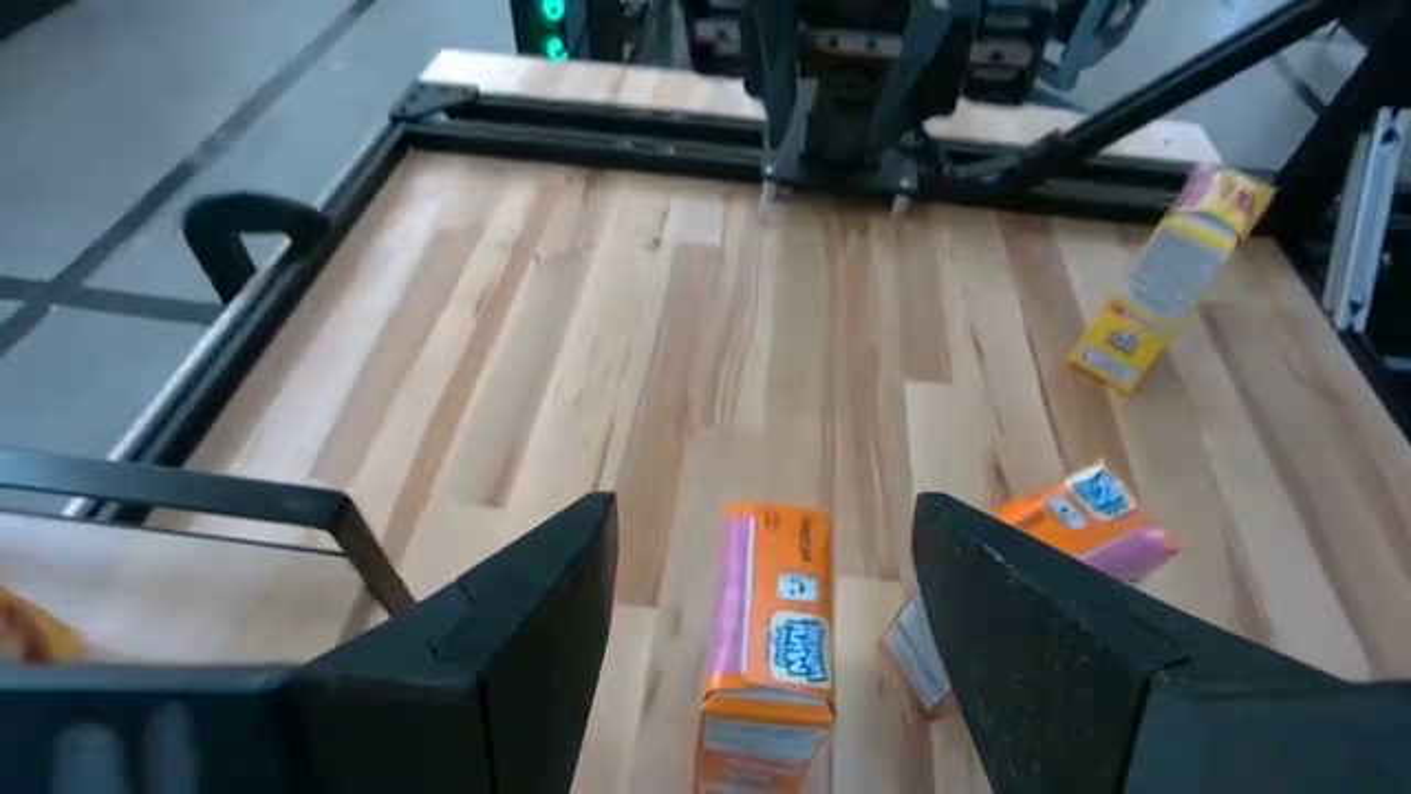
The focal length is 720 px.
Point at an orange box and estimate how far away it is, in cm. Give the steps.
Position in the image: (766, 704)
Edge pixels: (711, 645), (831, 659)
Span in the image = sqrt((831 - 711)^2 + (659 - 645)^2) = 121 px
Physical span ≈ 3.7 cm
Depth = focal length * physical span / span in the image = 720 * 3.7 / 121 = 22.0 cm
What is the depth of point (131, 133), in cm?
220.2
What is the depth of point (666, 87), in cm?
69.2
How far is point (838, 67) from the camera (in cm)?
38.1
